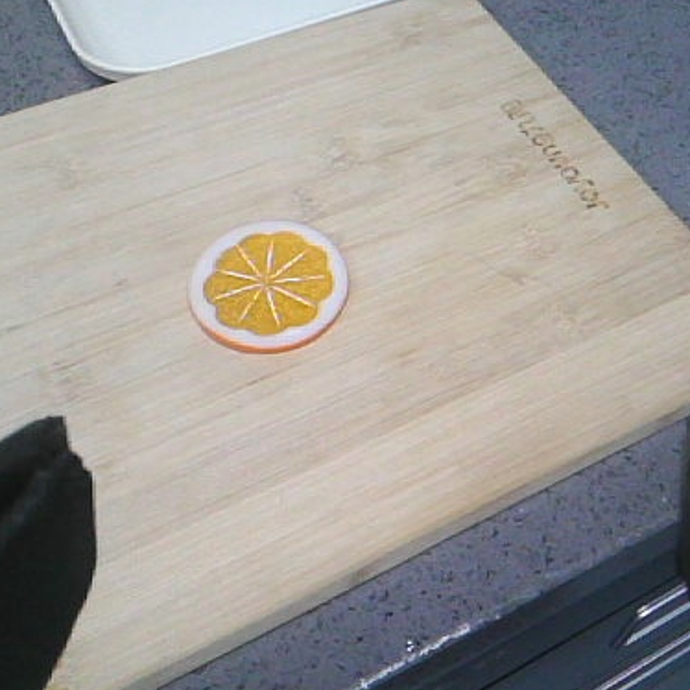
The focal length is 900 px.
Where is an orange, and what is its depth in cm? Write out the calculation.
Position in the image: (270, 286)
Opposite edges: (190, 286), (347, 286)
Size in pixels = 347 - 190 = 157 px
Physical size ≈ 5.6 cm
Depth = focal length * physical size / size in pixels = 900 * 5.6 / 157 = 32.1 cm
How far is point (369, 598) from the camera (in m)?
0.276
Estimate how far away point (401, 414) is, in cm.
30.4
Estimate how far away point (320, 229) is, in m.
0.350
